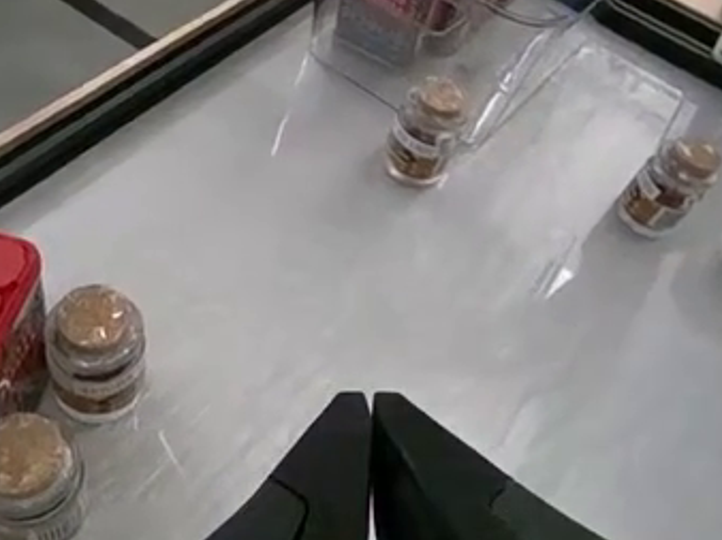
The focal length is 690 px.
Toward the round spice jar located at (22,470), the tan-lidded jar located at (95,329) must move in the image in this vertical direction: down.
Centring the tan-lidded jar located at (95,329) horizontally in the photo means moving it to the right.
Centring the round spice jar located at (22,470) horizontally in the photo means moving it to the right.
